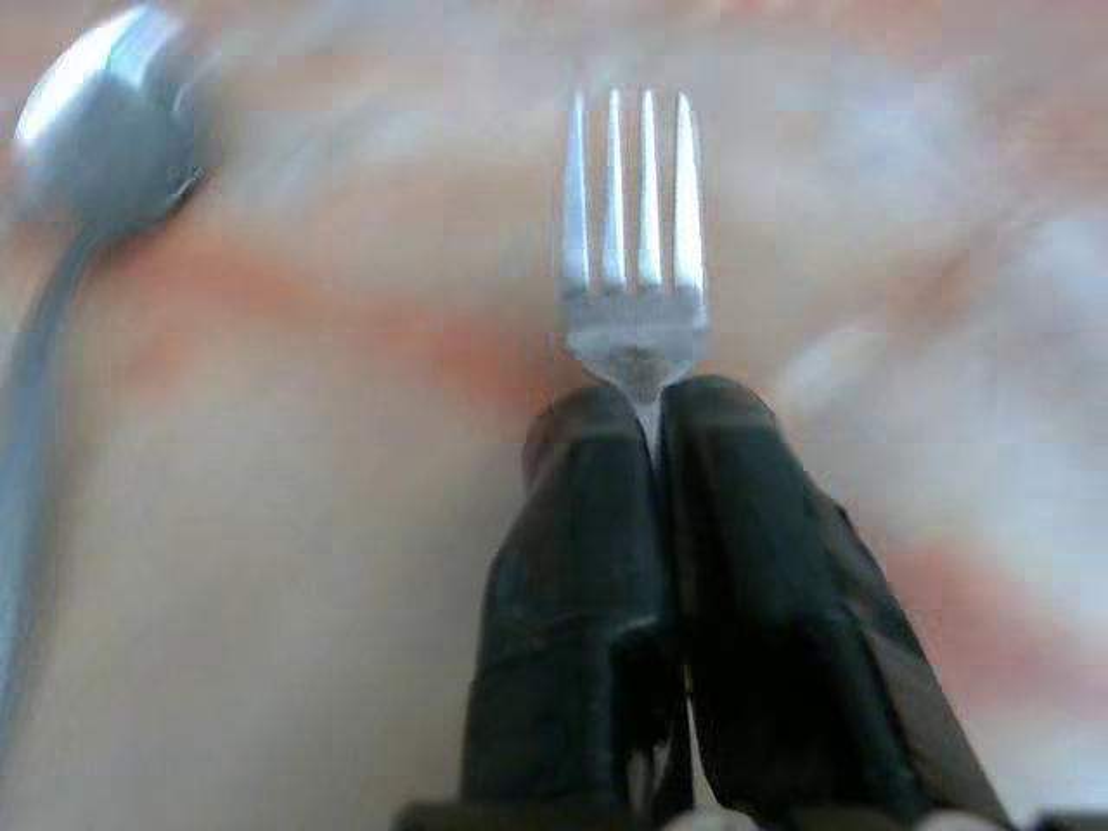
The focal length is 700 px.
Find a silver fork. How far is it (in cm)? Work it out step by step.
Pixel: (636, 328)
Edges: (561, 275), (703, 267)
Size in pixels = √((703 - 561)² + (275 - 267)²) = 142 px
True size ≈ 2.5 cm
Distance from the camera = focal length × true size / size in pixels = 700 × 2.5 / 142 = 12.3 cm
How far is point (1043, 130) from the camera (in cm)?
16.3
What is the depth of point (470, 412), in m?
0.11
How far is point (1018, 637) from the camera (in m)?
0.10
